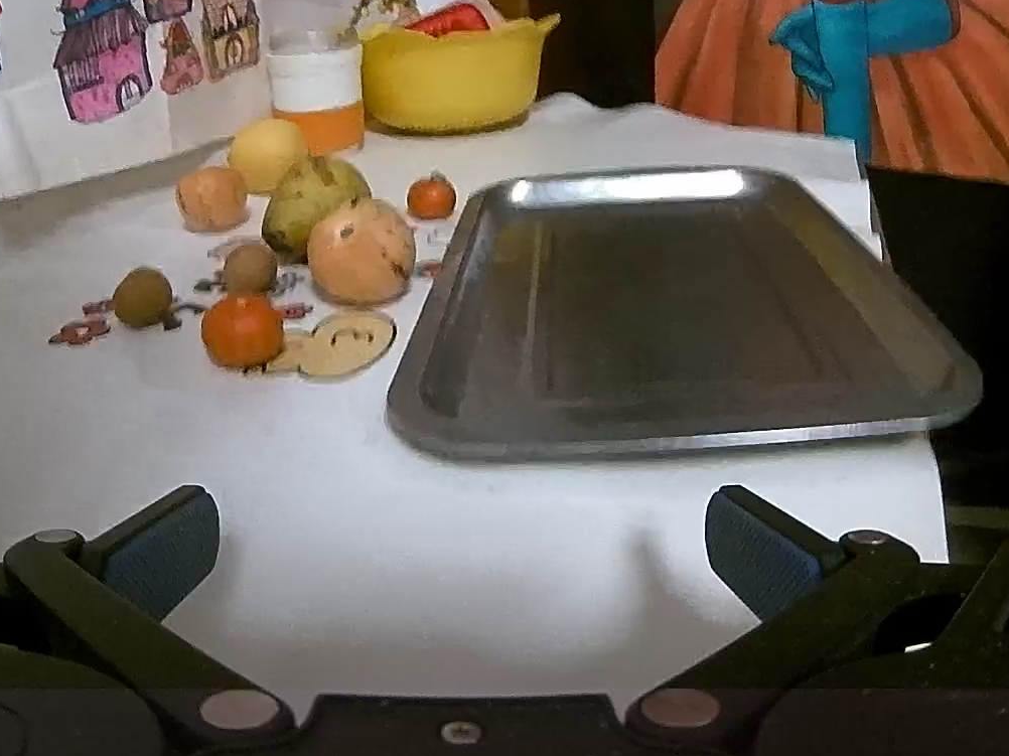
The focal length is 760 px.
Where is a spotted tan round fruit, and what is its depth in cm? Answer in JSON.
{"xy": [361, 251], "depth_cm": 33.0}
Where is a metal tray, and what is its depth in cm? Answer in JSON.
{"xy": [663, 310], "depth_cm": 32.4}
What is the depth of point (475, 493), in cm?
22.0
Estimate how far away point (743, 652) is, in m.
0.063
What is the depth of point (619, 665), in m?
0.158
